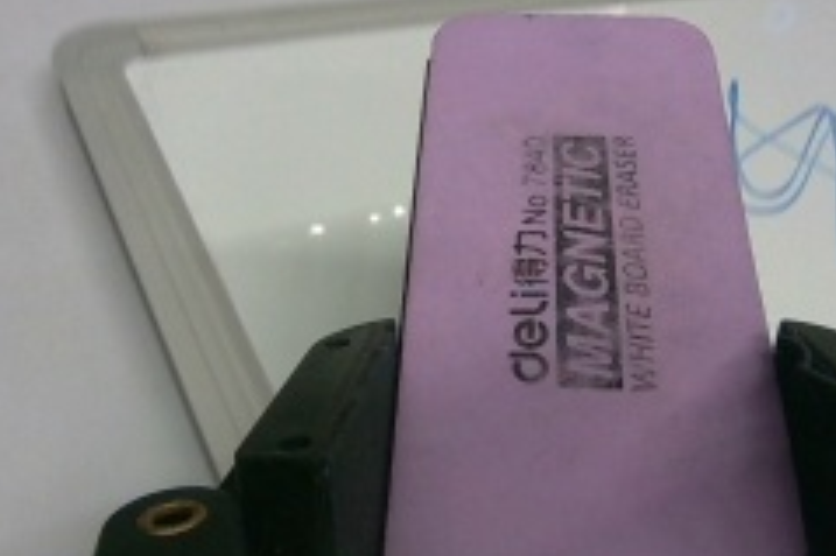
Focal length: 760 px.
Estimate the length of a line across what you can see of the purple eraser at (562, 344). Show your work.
Physical size ≈ 4.6 cm
Opposite edges: (404, 344), (767, 344)
Size in pixels = 767 - 404 = 363 px
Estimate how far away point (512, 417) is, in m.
0.090
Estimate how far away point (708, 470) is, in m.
0.089
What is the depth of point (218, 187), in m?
0.204
